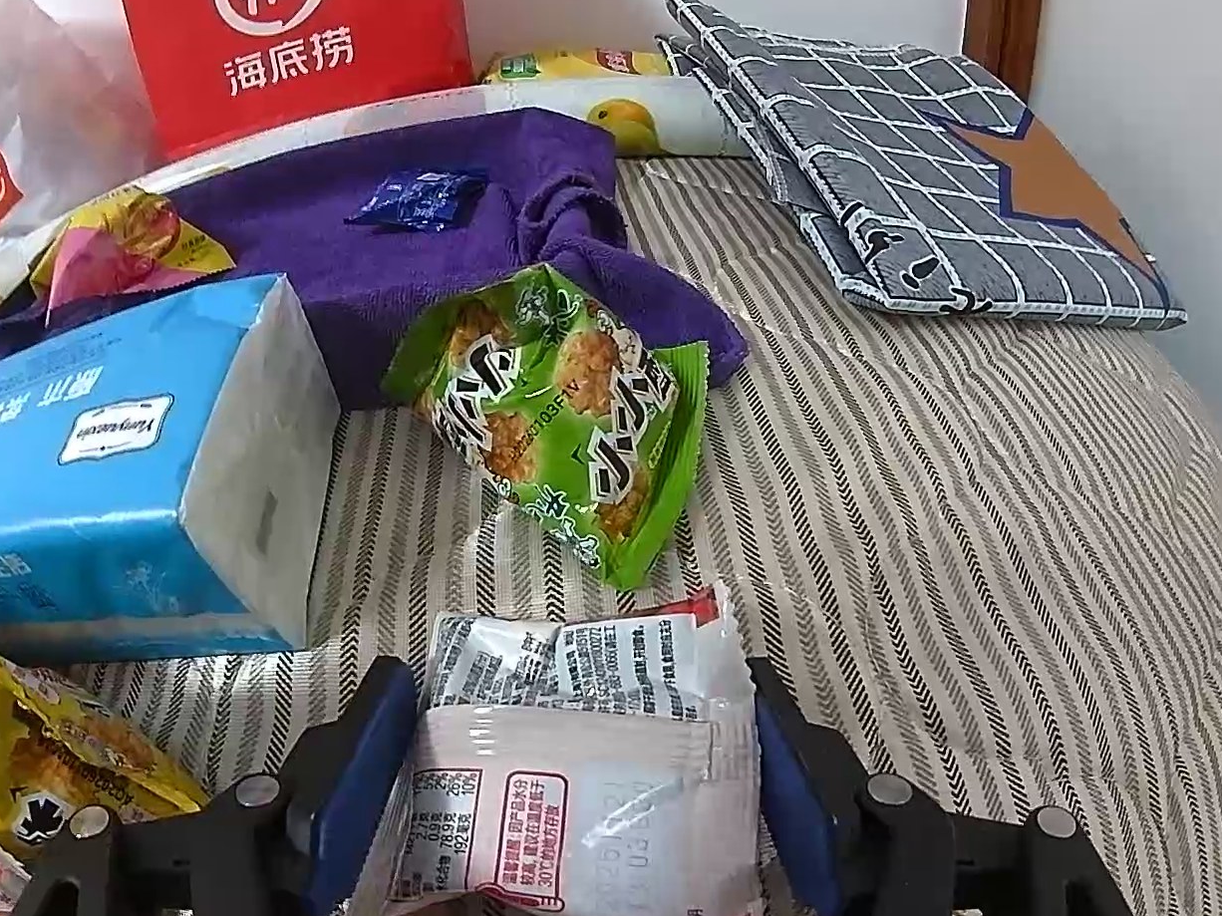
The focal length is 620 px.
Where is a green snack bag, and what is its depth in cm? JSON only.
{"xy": [562, 420], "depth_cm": 12.9}
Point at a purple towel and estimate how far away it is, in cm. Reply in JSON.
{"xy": [403, 250], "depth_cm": 24.6}
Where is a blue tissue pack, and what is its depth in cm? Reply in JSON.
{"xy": [104, 469], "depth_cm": 9.2}
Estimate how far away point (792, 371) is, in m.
0.19
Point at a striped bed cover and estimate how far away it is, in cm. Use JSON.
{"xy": [1031, 569], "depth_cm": 13.5}
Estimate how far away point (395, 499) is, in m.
0.16
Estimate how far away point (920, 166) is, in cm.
24.6
